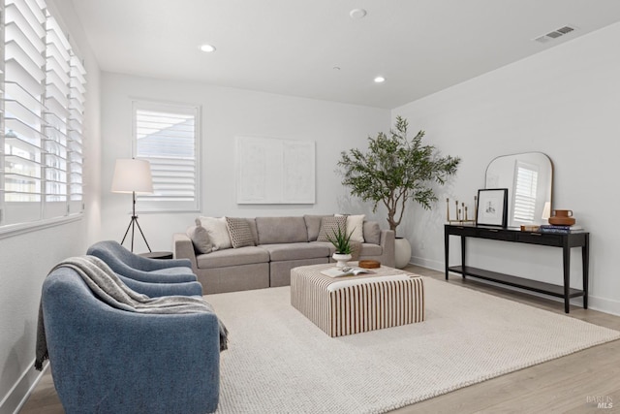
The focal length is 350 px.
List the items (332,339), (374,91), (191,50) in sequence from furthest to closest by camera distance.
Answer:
(374,91), (191,50), (332,339)

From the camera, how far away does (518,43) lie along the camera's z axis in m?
3.68

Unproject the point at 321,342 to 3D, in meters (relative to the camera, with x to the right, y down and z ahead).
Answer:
(0.08, 1.01, 2.60)

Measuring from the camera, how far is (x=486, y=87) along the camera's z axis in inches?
179

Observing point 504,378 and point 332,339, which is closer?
point 504,378

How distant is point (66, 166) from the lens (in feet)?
8.68

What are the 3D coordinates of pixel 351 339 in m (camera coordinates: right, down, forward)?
(0.31, 1.01, 2.66)

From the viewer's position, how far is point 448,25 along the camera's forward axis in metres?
3.29

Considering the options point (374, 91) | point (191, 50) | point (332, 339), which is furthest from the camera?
point (374, 91)

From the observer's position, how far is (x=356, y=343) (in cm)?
258

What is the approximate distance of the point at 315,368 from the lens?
86.6 inches

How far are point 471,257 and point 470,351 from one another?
2.68 metres

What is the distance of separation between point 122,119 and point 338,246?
133 inches

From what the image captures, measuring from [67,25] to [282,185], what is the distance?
328 centimetres

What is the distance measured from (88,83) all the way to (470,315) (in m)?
4.41

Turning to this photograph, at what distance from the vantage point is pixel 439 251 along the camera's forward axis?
5.35m

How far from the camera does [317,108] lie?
5750 millimetres

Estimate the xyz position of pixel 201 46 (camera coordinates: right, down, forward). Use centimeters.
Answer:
(-116, -171, 371)

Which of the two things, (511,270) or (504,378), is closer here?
(504,378)

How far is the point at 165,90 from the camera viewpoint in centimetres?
478

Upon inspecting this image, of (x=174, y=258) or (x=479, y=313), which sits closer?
(x=479, y=313)

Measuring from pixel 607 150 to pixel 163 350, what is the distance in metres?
4.12

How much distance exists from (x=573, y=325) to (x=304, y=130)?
4.20 meters
